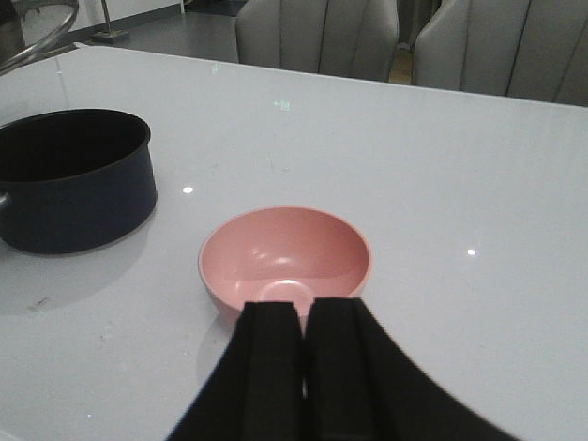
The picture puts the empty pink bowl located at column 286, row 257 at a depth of 0.423 meters.
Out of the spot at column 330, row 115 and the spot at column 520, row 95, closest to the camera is the spot at column 330, row 115.
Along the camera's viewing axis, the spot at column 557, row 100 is 1.119 meters out.
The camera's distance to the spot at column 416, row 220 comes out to 0.506 meters.
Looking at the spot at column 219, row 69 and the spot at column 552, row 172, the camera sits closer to the spot at column 552, row 172.
